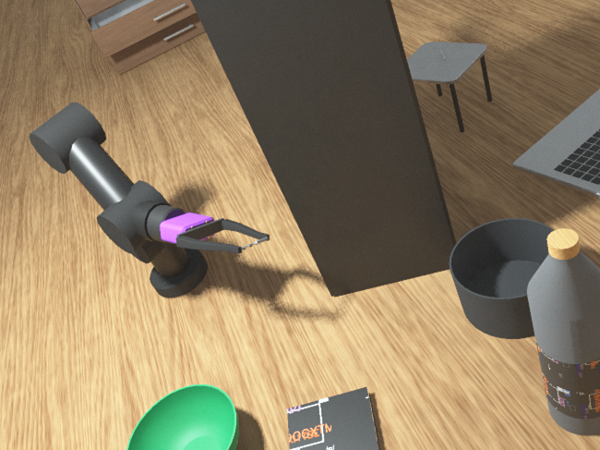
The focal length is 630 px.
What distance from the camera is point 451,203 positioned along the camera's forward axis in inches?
48.17

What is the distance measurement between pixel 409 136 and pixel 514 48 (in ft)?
2.65

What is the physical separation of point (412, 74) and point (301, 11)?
2.021ft

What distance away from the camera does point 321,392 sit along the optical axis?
39.28 inches

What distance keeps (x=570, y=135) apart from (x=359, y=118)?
548 mm

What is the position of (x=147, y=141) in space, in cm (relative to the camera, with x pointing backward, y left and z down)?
(-192.3, 46.6, -25.3)

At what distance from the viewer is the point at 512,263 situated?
1.05m

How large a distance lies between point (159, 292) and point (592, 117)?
94.4 cm

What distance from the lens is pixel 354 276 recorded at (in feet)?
3.65

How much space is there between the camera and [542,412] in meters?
0.84

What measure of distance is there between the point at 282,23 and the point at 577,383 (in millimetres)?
573

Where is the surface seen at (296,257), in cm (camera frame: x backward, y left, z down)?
(-126.8, 0.7, 6.5)

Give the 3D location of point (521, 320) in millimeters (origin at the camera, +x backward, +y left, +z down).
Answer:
(-914, -322, 139)

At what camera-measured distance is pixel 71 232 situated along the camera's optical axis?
65.77 inches

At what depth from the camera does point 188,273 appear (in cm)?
129.4

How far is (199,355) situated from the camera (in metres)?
1.16

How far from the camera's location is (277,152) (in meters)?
0.95
